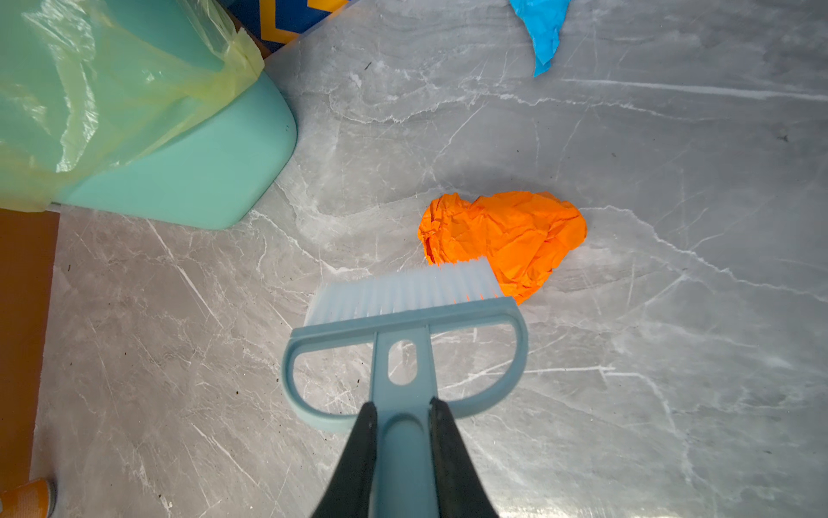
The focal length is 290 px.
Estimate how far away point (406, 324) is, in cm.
11.7
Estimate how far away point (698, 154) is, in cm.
19.7
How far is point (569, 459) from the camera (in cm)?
19.9
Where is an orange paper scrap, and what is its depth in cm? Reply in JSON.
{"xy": [524, 229], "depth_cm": 21.4}
